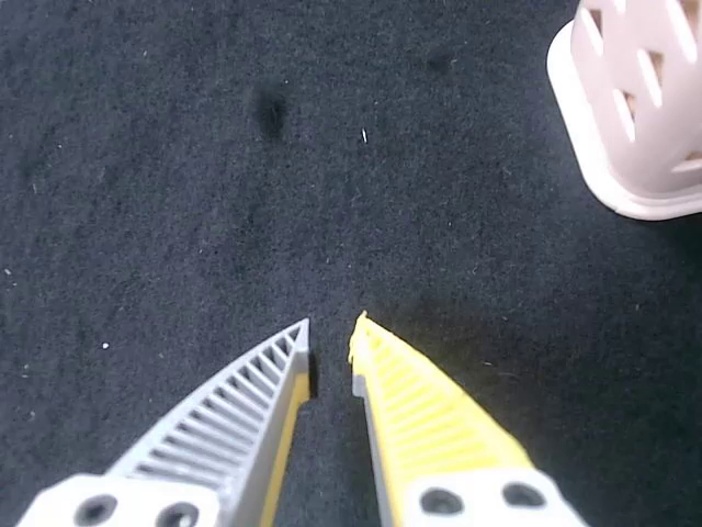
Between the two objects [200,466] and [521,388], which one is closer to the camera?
[200,466]

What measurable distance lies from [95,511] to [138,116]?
6.02 inches

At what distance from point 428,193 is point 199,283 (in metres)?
0.081

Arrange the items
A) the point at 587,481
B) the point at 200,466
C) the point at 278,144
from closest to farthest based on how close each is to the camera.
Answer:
1. the point at 200,466
2. the point at 587,481
3. the point at 278,144

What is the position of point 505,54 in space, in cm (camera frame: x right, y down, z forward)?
(5.7, -6.9, 17.1)

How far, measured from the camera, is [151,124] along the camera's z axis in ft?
0.616

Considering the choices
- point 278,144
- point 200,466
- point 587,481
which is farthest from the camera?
point 278,144

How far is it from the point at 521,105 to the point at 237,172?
9.8 centimetres

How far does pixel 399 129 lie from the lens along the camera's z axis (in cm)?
17.0

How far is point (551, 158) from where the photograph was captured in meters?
0.158

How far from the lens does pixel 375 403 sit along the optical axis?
10.9 cm

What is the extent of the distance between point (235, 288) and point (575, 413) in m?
0.108

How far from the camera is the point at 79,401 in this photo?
163 mm

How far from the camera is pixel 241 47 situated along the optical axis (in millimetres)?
190

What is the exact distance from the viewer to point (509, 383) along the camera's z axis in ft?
0.467

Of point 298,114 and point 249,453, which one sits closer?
point 249,453

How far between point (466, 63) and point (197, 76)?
99 mm

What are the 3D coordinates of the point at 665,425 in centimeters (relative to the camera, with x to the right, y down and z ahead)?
(8.7, 4.5, 13.3)

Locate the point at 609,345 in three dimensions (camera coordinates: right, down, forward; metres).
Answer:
(0.076, 0.025, 0.141)

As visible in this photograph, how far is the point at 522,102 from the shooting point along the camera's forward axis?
0.165m

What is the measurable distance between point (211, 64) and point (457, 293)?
126mm

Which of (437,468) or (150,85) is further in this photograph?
(150,85)

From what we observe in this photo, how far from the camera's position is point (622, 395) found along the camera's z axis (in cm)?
13.7
